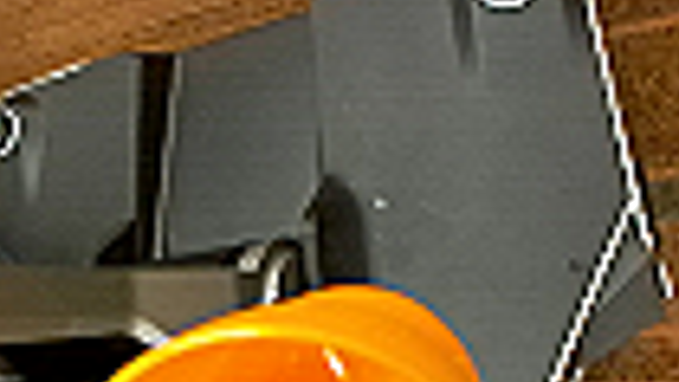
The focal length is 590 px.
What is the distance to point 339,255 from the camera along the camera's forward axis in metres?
0.429

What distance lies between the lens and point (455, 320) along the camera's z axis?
401 mm

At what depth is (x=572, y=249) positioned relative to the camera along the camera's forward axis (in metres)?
0.383

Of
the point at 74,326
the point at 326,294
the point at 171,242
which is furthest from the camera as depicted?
the point at 171,242

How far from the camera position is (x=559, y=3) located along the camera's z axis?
436 mm

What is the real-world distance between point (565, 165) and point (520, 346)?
0.132 meters

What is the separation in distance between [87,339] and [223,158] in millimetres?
279

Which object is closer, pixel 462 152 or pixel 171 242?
pixel 462 152

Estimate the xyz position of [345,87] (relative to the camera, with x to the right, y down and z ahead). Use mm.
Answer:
(7, -86, 494)

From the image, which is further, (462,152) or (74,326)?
(462,152)

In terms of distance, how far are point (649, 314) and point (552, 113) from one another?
18.3cm

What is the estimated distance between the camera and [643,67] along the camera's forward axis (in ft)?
1.955

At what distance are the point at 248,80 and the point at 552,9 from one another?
0.973 ft

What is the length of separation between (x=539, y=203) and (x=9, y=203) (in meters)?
0.531

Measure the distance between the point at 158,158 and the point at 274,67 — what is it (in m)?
0.146

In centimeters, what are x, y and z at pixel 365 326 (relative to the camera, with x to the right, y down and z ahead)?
(0.6, 3.0, 12.7)

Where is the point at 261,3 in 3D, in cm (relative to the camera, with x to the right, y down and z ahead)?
(-9.5, -23.5, 75.3)

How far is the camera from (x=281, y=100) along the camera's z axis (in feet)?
1.855

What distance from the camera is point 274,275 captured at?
0.390m

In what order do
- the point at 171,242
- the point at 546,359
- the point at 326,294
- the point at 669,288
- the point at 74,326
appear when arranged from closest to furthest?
1. the point at 326,294
2. the point at 74,326
3. the point at 546,359
4. the point at 669,288
5. the point at 171,242

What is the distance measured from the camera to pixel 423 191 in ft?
1.444

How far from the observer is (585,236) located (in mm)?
383

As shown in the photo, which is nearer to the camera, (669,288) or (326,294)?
(326,294)
